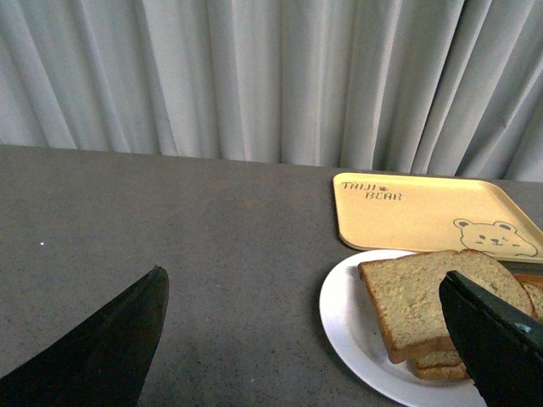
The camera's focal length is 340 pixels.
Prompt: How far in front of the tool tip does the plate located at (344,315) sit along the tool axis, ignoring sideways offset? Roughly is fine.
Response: About 0.18 m

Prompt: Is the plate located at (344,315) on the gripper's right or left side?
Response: Right

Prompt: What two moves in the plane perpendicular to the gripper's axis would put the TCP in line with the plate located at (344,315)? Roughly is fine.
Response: Right by 0.07 m; down by 0.21 m

